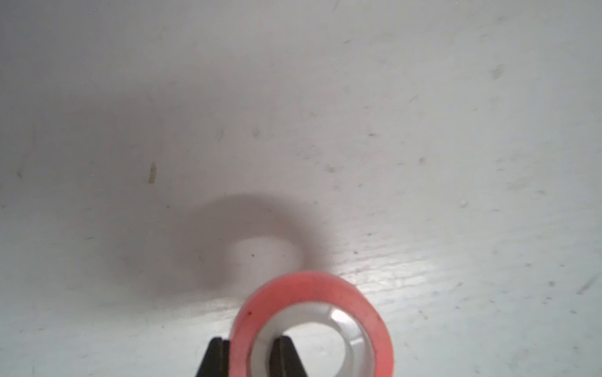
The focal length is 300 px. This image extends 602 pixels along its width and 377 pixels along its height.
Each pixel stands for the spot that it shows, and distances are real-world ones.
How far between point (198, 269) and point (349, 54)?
0.098 meters

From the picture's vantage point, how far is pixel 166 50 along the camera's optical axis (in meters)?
0.101

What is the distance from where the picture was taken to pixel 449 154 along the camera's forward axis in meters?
0.127

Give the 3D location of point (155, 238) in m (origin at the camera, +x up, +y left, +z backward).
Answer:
(-0.019, 0.059, -0.112)

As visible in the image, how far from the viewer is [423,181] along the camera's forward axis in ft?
0.415

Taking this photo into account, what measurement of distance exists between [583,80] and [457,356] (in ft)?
0.375

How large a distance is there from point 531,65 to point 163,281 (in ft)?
0.534

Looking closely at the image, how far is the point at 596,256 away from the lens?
14.7cm

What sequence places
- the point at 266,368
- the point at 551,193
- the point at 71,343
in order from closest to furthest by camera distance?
the point at 266,368 → the point at 71,343 → the point at 551,193

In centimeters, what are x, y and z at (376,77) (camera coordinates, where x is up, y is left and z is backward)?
(3.9, -2.7, -11.6)

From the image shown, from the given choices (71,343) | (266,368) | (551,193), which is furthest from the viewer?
(551,193)

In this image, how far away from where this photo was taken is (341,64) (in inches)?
4.46

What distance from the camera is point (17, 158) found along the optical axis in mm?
97

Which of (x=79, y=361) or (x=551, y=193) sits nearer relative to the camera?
(x=79, y=361)

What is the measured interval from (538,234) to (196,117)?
0.145 m

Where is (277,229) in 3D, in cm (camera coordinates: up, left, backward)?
(-1.5, 1.0, -12.0)

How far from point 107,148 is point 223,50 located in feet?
0.185

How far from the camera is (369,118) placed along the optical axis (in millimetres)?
118

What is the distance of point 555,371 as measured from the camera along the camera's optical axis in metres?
0.154

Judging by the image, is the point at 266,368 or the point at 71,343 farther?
the point at 71,343

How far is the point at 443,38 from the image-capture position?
4.67 inches

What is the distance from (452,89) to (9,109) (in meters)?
0.167

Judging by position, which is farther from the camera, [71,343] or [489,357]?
[489,357]
